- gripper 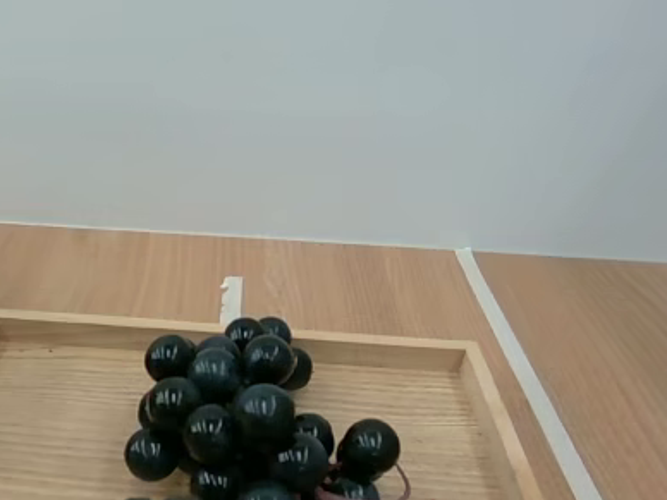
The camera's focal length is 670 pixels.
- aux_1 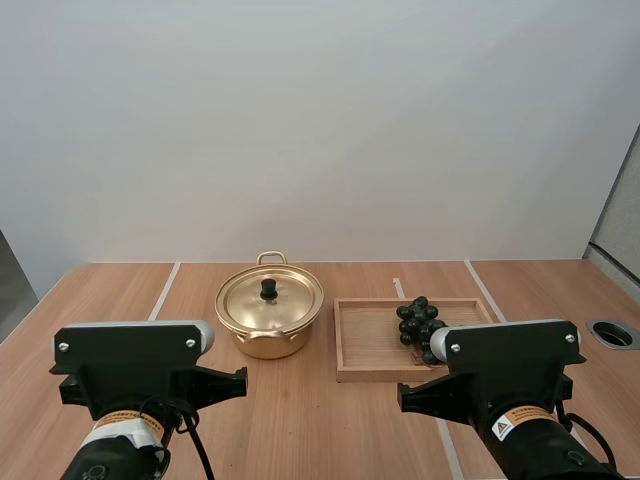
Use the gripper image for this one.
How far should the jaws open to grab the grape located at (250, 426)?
I'd say 2.0 cm.
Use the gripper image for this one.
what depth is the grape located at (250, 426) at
About 22.6 cm from the camera.
